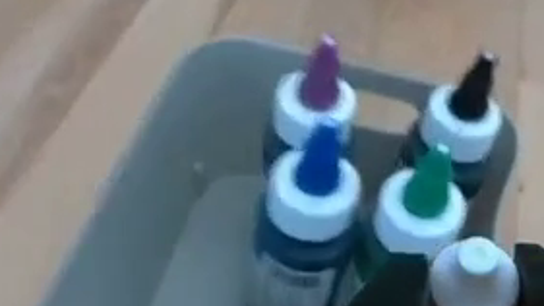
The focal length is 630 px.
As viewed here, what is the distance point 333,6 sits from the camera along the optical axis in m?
0.42

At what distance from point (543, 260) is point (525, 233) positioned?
23.3cm

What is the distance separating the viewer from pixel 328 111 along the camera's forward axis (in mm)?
216

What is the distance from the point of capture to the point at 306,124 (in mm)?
215

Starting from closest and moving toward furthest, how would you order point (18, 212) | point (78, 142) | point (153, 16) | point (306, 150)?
point (306, 150), point (18, 212), point (78, 142), point (153, 16)

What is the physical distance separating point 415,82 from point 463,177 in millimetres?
54

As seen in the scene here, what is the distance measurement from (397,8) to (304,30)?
7.1cm

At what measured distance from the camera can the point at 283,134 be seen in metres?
0.22

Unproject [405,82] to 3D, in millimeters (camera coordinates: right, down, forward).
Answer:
(55, -29, 255)

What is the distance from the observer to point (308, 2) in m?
0.42

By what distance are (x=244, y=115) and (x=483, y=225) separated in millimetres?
116

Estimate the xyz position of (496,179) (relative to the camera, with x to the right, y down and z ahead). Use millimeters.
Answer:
(86, 10, 231)

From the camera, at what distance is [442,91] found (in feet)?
0.72

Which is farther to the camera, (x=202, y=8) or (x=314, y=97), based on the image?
(x=202, y=8)

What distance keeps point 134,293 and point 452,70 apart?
23.6 centimetres

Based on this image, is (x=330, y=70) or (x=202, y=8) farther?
(x=202, y=8)

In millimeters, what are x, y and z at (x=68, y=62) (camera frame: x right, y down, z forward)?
(-104, -48, 364)

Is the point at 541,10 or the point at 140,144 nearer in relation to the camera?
the point at 140,144

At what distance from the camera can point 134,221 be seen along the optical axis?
238mm

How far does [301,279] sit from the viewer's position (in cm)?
22.0

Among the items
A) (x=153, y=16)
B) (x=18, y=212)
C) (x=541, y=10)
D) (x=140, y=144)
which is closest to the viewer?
(x=140, y=144)

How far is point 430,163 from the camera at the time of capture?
18.6cm

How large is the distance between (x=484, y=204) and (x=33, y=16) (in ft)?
0.91
